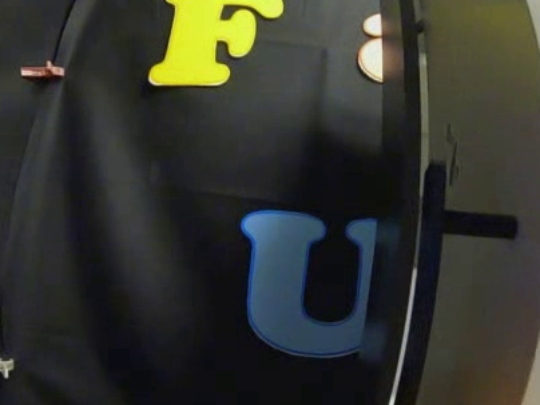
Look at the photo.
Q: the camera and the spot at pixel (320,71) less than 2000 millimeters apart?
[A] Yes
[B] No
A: A
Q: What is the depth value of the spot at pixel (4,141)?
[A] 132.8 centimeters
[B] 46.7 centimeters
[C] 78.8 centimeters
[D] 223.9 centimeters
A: C
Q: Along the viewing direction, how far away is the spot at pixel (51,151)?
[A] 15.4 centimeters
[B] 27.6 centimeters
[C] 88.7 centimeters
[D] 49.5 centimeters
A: C
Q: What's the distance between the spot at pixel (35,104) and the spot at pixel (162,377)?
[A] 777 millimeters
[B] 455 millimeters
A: A
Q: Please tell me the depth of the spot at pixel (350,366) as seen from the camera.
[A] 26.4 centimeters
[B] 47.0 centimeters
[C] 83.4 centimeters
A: C
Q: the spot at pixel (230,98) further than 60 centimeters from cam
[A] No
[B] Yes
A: B
